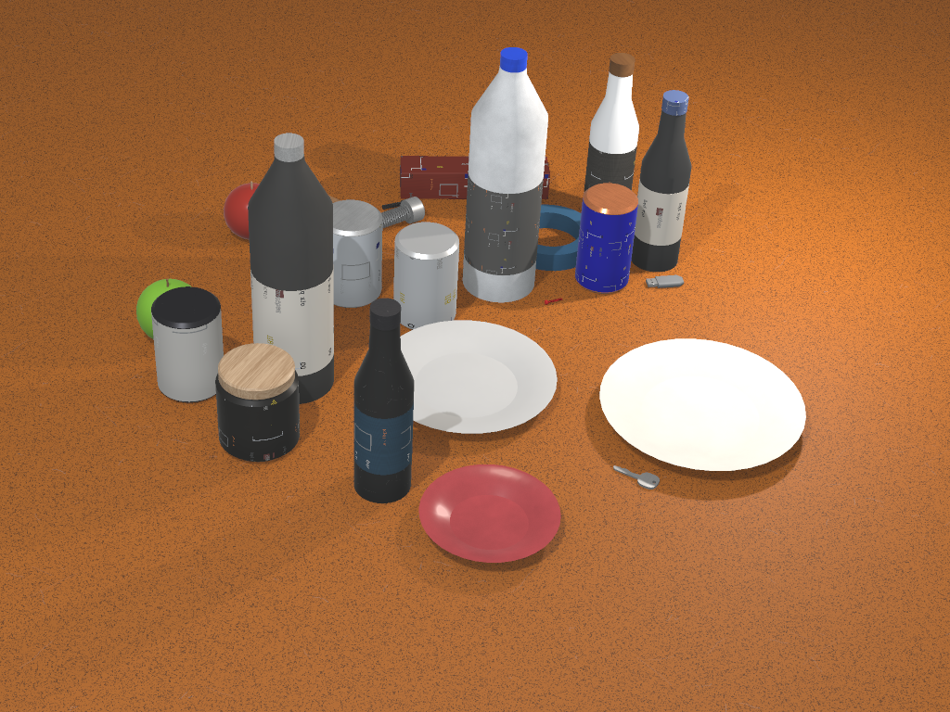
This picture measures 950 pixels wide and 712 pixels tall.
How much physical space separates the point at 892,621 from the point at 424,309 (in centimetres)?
63.8

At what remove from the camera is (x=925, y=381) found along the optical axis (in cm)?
195.6

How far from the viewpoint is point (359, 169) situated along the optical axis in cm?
225.7

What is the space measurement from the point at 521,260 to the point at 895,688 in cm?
68.6

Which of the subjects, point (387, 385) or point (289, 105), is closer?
point (387, 385)

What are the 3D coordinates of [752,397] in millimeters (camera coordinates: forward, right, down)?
(1910, 313, 46)

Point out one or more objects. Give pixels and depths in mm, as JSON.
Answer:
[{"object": "plate", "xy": [702, 404], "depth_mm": 1898}]

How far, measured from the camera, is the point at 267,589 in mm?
1651

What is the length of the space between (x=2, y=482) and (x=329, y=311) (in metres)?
0.384

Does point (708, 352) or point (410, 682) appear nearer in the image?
point (410, 682)

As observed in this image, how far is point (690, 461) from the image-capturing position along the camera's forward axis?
1805mm

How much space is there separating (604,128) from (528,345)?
0.316m

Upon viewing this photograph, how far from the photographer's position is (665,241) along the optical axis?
6.807 feet

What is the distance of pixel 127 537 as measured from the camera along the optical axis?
1698 millimetres

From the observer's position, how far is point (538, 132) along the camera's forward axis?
1.907 m

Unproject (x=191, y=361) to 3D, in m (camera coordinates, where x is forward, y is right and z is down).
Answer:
(1.824, -0.305, 0.005)

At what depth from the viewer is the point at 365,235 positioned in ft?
6.405

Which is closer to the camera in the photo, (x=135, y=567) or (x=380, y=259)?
(x=135, y=567)
